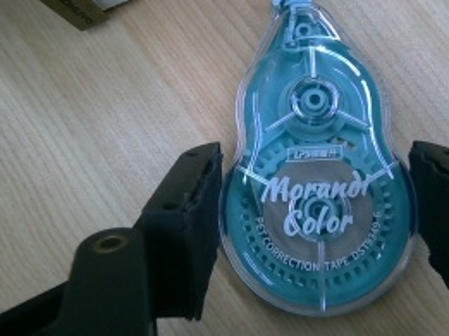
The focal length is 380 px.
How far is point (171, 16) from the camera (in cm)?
11.5
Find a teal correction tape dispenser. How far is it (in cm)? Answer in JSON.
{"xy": [317, 200], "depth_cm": 8.2}
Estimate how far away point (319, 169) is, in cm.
8.4
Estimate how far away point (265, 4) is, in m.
0.12
